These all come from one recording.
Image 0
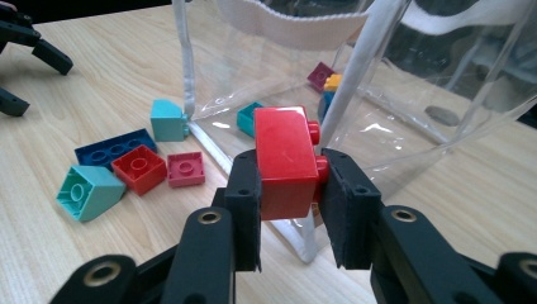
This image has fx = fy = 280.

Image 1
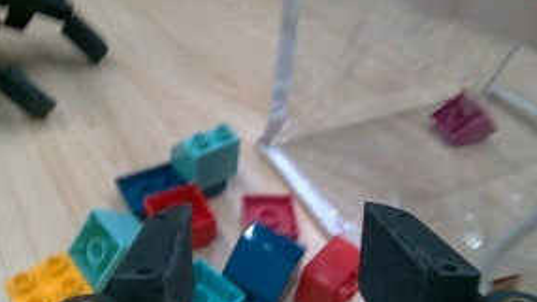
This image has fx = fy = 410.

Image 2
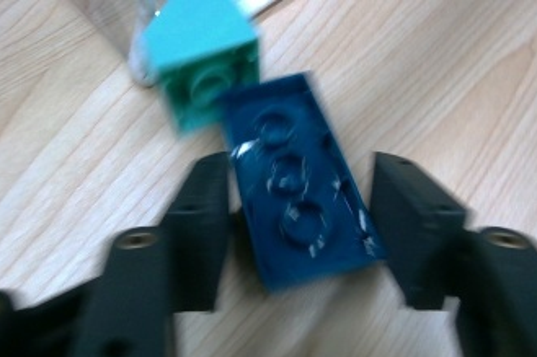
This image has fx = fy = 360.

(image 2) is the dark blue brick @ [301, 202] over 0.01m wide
yes
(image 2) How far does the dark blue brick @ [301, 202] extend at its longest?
About 0.057m.
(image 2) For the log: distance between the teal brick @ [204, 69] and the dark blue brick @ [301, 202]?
0.045m
